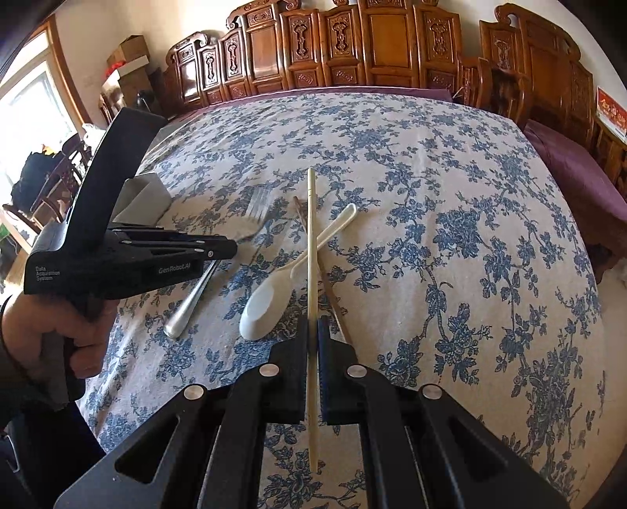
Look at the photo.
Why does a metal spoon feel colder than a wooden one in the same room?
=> Metal conducts heat away from your hand faster than wood does.
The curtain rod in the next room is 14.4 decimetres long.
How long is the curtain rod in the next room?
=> The curtain rod in the next room is 14.4 decimetres long.
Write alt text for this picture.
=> A black gripper reaches over a table with a floral cloth, where a white spoon, a fork and chopsticks lie near a carved wooden bench.
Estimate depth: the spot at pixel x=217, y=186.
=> 0.317 meters
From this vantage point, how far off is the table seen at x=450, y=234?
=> 0.195 meters
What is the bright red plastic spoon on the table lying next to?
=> The plastic-looking spoon is white, not red, and it lies next to a fork and some thin sticks.
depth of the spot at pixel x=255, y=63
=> 1.041 meters
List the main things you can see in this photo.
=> Gripper, hand, chopsticks, white spoon, fork, patterned tablecloth, carved wooden bench
